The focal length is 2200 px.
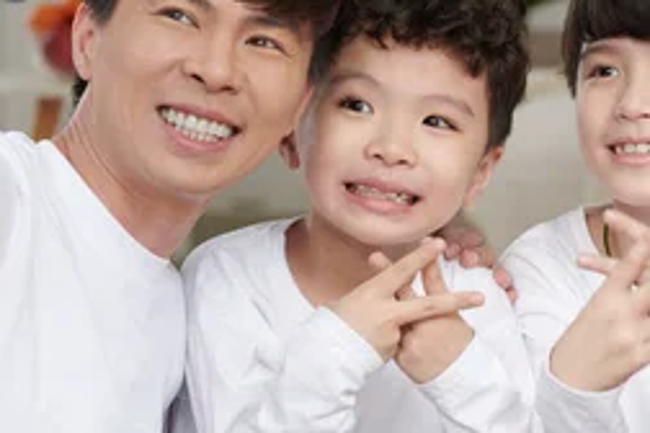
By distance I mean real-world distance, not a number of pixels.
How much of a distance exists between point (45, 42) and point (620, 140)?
3.96m

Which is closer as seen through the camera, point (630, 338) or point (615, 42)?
point (630, 338)

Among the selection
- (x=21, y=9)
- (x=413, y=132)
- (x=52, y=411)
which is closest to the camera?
(x=52, y=411)

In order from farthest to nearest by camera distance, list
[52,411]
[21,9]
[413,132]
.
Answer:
[21,9] → [413,132] → [52,411]

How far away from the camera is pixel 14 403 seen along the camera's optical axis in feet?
4.39

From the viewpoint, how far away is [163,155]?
143 centimetres

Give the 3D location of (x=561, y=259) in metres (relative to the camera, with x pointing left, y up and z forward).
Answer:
(-0.18, -0.03, 1.72)

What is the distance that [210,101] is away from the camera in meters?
1.43

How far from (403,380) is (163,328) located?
0.23m

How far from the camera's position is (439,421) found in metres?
1.59

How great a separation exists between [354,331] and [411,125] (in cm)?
21

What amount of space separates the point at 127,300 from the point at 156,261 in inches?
1.7

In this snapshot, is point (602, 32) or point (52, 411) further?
point (602, 32)

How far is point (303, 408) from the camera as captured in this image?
56.9 inches

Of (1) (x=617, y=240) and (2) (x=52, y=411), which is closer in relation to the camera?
(2) (x=52, y=411)

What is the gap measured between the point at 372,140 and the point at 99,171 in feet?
0.74

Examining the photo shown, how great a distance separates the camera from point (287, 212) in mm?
6397

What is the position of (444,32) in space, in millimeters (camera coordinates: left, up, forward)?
(-88, 136, 1618)

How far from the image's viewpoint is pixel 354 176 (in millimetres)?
1601

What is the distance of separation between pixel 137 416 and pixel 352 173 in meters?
0.27

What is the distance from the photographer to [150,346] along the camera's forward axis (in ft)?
4.81

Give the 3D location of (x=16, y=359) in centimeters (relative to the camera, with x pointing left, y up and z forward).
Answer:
(19, -9, 135)

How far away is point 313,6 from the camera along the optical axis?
1.49 metres
